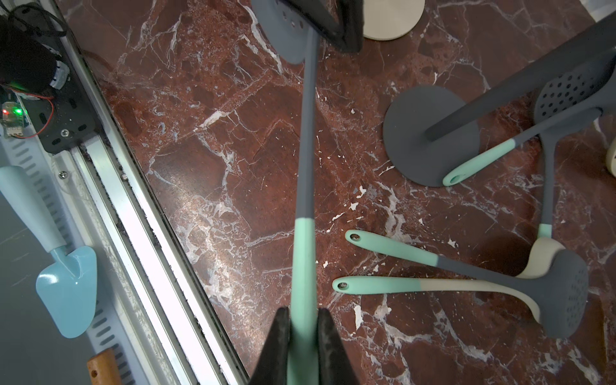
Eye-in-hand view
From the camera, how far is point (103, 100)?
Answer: roughly 29.9 cm
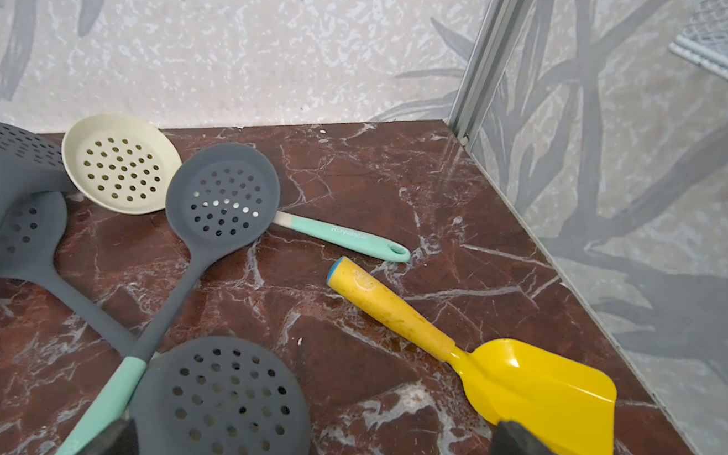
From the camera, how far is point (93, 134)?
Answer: roughly 31.1 cm
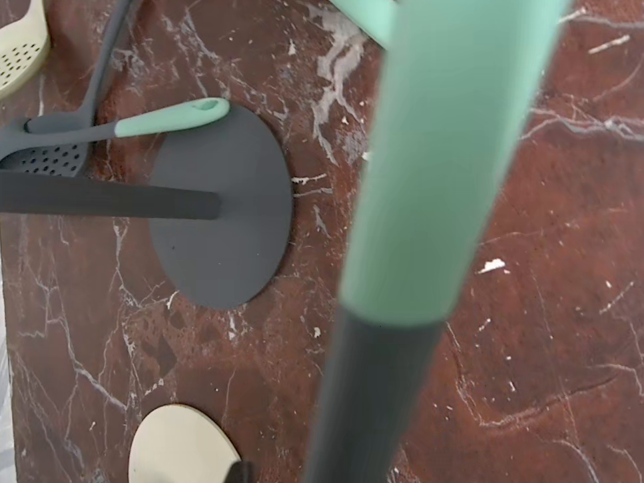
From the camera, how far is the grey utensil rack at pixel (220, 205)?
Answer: roughly 31.8 cm
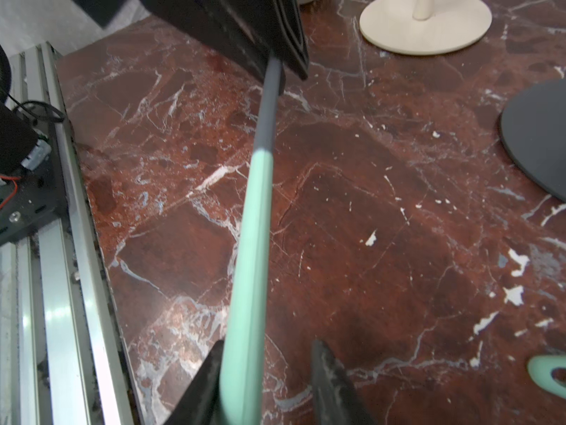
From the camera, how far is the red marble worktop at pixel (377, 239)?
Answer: roughly 17.6 cm
